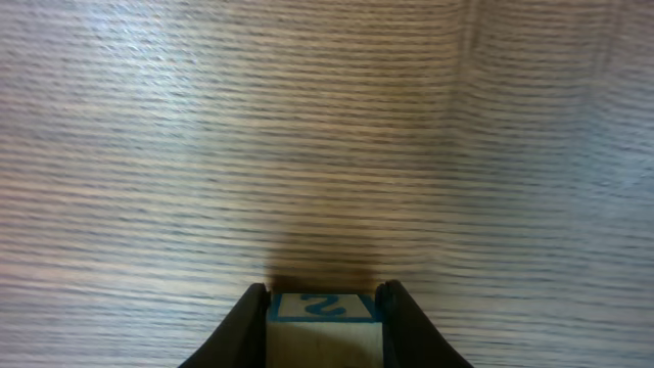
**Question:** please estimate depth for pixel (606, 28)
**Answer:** about 8.7 cm

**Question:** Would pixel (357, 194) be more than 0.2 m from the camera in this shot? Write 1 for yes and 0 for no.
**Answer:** 0

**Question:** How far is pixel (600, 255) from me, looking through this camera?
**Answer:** about 10.1 cm

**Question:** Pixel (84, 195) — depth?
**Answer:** about 9.8 cm

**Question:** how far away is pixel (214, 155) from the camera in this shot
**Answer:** about 9.5 cm

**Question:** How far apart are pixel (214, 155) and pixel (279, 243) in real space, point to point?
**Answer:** about 3.2 cm

